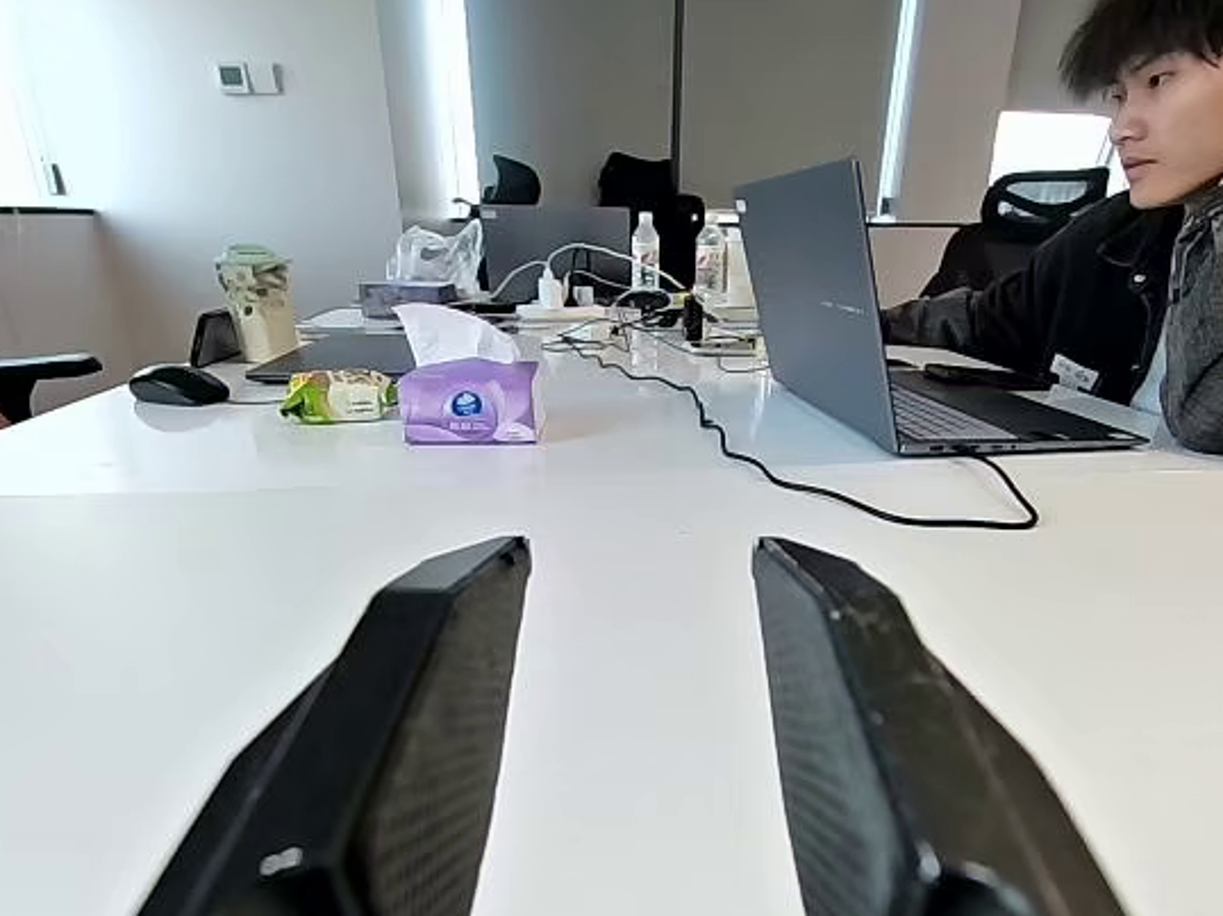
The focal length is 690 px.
the tissue box at [462, 398] long side: 12.7 cm.
the tissue box at [462, 398] width (real): 7.6 cm.
measured distance the tissue box at [462, 398] to the laptop at [892, 410]: 39.6 cm.
